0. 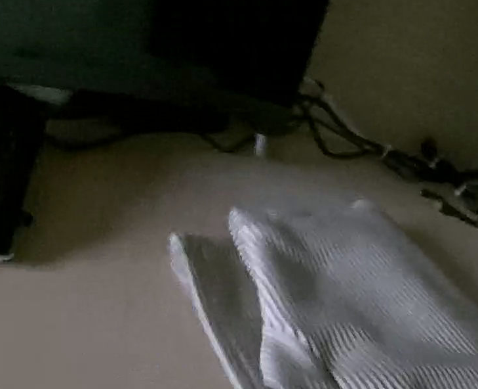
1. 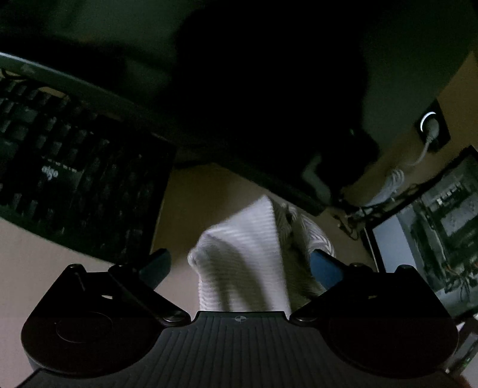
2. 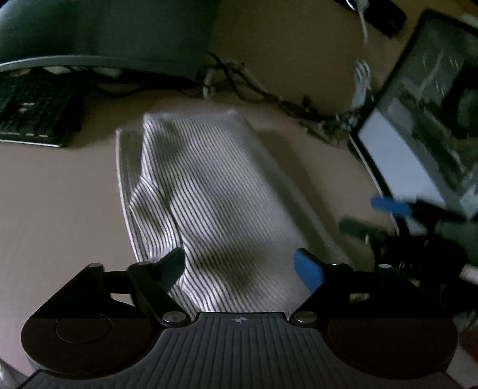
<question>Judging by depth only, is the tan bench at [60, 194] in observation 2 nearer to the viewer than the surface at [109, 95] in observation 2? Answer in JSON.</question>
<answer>{"answer": true}</answer>
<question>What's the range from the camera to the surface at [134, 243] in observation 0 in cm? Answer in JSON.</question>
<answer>{"answer_cm": 33.7}</answer>
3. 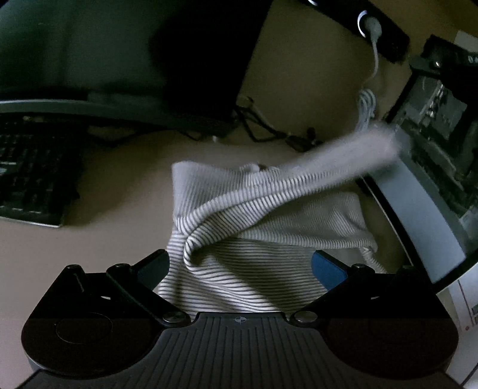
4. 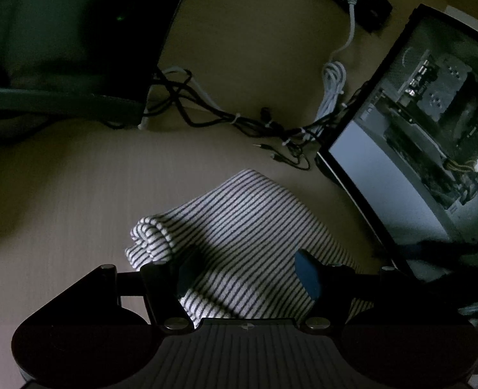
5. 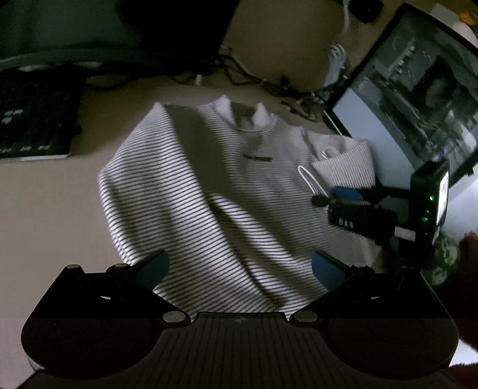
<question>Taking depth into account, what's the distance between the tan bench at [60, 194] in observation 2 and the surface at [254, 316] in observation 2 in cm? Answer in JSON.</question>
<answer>{"answer_cm": 25.2}</answer>
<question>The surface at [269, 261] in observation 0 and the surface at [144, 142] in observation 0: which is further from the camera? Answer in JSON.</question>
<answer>{"answer": "surface at [144, 142] in observation 0"}</answer>
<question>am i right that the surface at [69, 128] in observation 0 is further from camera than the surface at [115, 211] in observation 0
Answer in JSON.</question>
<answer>{"answer": true}</answer>
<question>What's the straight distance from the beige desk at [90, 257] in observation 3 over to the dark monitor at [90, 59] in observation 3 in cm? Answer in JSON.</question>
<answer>{"answer_cm": 19.3}</answer>
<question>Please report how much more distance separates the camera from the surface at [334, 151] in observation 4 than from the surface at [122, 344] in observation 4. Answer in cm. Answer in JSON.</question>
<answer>{"answer_cm": 39.1}</answer>
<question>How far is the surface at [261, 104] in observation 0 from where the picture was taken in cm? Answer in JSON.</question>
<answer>{"answer_cm": 32.7}</answer>
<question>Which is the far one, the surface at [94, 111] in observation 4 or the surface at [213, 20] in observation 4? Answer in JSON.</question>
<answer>{"answer": "surface at [213, 20] in observation 4"}</answer>
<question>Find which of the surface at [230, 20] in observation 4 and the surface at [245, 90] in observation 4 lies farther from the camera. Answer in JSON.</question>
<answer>{"answer": "surface at [245, 90] in observation 4"}</answer>
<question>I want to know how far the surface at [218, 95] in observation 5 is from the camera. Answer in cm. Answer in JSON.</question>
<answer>{"answer_cm": 39.4}</answer>
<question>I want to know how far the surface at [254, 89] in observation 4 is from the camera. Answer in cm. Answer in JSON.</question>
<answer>{"answer_cm": 38.9}</answer>
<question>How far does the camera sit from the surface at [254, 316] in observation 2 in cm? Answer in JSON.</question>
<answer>{"answer_cm": 6.1}</answer>
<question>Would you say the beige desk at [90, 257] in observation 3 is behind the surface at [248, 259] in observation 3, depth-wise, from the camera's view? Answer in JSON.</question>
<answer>{"answer": false}</answer>
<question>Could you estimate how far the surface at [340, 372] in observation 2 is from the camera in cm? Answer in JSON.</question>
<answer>{"answer_cm": 3.7}</answer>
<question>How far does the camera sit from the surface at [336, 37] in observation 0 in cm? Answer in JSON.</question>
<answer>{"answer_cm": 50.0}</answer>
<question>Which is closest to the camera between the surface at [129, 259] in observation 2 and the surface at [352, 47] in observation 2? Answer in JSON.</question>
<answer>{"answer": "surface at [129, 259] in observation 2"}</answer>
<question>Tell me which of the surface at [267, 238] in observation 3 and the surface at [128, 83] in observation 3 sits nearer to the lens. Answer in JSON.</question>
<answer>{"answer": "surface at [128, 83] in observation 3"}</answer>
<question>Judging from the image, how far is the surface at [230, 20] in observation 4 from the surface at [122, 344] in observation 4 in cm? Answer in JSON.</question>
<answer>{"answer_cm": 37.2}</answer>
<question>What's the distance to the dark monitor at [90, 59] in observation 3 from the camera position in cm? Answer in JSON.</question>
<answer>{"answer_cm": 14.8}</answer>
